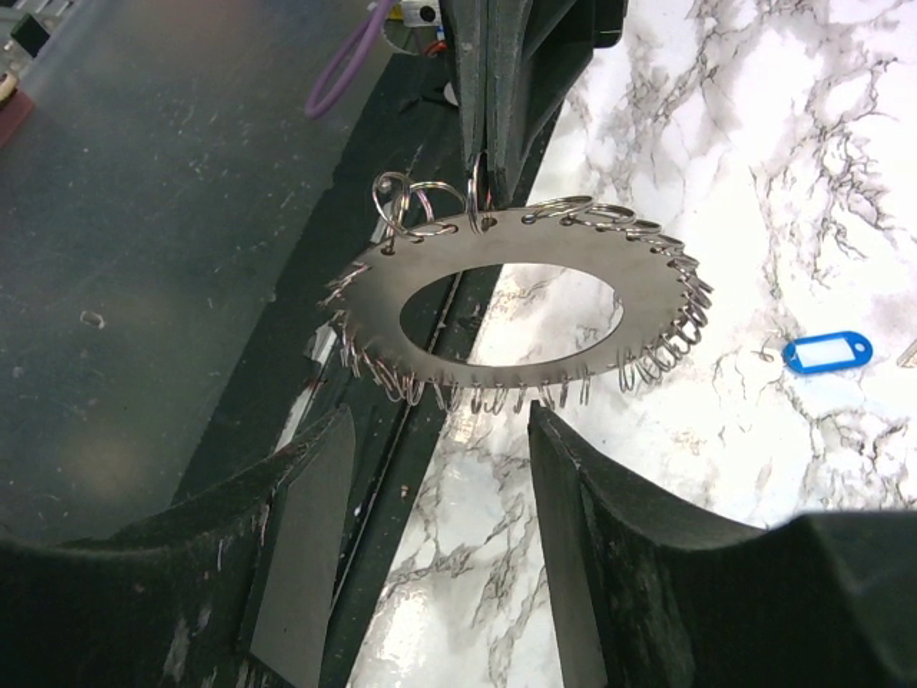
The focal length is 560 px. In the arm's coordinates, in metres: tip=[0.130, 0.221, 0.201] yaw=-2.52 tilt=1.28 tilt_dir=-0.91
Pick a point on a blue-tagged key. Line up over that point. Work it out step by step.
Blue-tagged key: pixel (838, 350)
Spot straight below the gripper: (499, 513)
Gap right in the image ≈ 0.202 m
Gap up in the image ≈ 0.084 m
Image right, in the arm's axes = (cos(yaw), sin(yaw)) = (cos(-2.52), sin(-2.52)) = (-0.813, -0.582)
Image up, in the arm's axes = (-sin(yaw), cos(yaw)) = (0.582, -0.813)
Move = gap right × image right + gap up × image up = 0.202 × (-0.813, -0.582) + 0.084 × (0.582, -0.813) = (-0.115, -0.186) m
New position = tip + move = (0.130, 0.221) + (-0.115, -0.186) = (0.015, 0.035) m
Distance to move = √((-0.115)² + (-0.186)²) = 0.219 m
Lined up before moving (within 0.02 m)? 0.219 ≥ 0.02, so no
